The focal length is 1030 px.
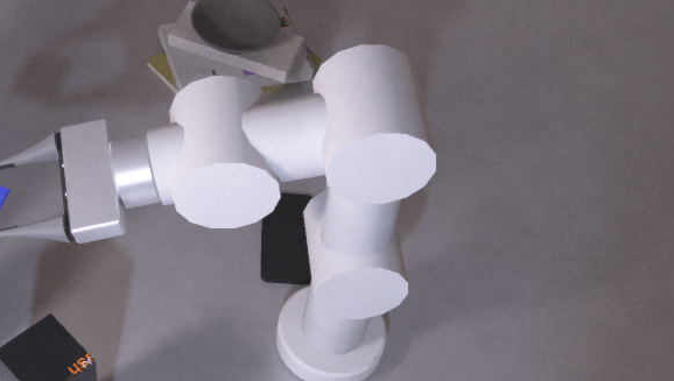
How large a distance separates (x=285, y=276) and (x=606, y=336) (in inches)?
17.33

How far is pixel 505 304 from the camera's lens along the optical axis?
55.53 inches

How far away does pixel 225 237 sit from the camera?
1.410 m

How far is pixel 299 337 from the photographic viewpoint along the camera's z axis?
1288 mm

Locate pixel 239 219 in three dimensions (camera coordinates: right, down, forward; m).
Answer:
(-0.099, 0.030, 1.043)

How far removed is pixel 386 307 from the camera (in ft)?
3.842

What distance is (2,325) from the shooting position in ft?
4.180

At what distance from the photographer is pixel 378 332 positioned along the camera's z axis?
1.310 m

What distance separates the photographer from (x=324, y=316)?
4.007 feet

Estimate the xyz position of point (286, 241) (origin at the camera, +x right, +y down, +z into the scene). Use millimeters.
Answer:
(-69, 70, 1410)

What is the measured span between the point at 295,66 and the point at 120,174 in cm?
62.3

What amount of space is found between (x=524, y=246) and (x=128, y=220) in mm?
556

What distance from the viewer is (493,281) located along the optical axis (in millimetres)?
1432

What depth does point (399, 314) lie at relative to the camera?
54.13 inches

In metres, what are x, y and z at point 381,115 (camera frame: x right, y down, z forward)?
(0.041, -0.068, 0.946)
